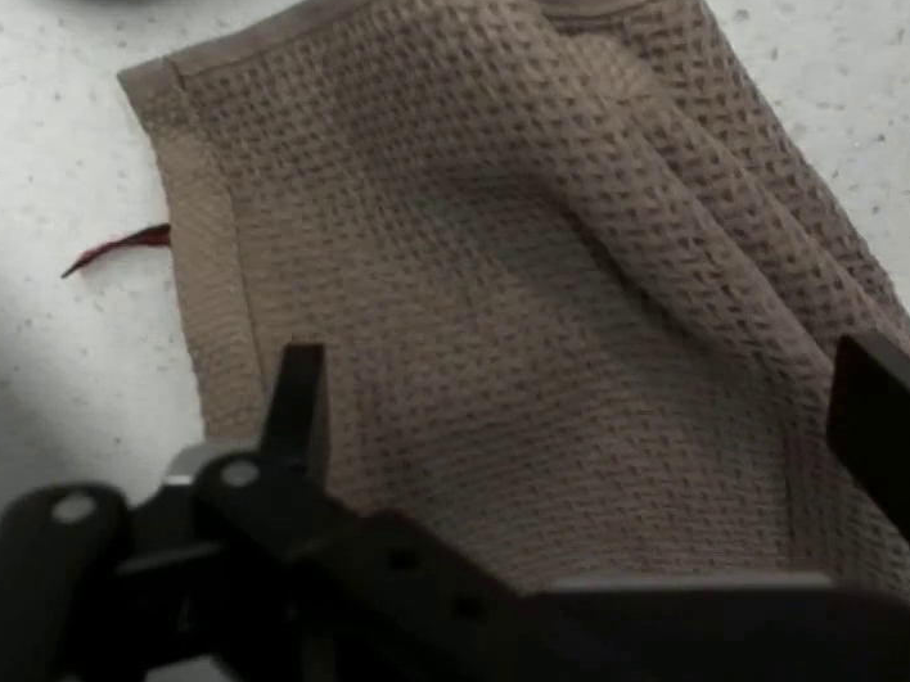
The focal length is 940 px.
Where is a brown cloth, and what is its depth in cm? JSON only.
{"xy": [500, 199], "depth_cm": 21.1}
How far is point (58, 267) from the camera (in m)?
0.280
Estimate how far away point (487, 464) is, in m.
0.237
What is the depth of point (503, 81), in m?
0.186
